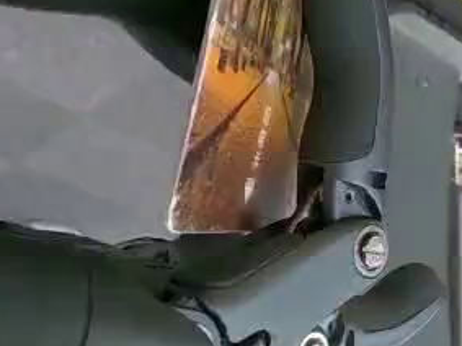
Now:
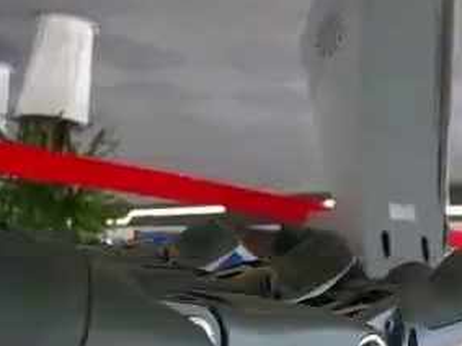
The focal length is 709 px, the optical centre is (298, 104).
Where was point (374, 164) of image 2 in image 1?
out of view
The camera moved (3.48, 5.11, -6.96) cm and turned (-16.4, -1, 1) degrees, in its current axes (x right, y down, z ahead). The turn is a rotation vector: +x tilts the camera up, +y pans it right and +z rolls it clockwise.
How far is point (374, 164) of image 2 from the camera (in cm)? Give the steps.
Same point in image 1: out of view, so can't triangulate
Depth ≈ 127.7 cm
